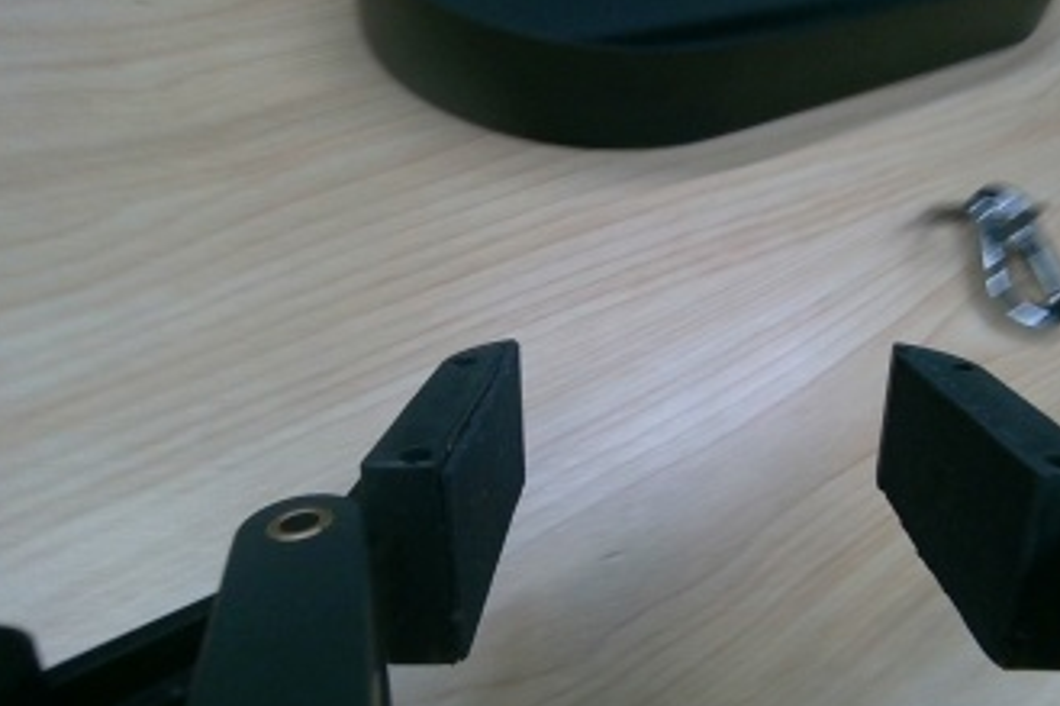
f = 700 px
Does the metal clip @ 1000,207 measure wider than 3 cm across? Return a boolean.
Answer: False
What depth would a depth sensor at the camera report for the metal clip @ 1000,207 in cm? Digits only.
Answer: 19.1
